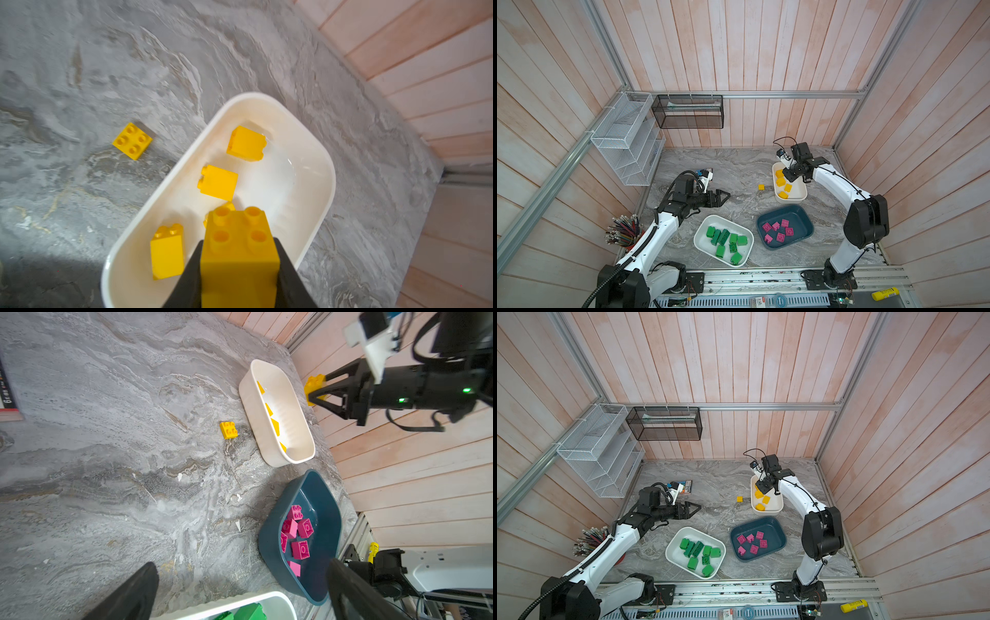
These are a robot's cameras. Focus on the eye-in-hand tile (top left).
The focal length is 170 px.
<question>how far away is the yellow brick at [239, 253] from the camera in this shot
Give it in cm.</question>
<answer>The depth is 7.2 cm.</answer>
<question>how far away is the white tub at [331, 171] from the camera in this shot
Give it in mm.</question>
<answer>It's about 208 mm away.</answer>
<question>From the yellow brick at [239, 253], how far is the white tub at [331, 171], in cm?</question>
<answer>I'd say 17.9 cm.</answer>
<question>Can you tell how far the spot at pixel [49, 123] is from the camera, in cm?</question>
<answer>The spot at pixel [49, 123] sits about 19.6 cm away.</answer>
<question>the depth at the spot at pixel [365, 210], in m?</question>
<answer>Maybe 0.298 m.</answer>
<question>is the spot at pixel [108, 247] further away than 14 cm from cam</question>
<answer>Yes</answer>
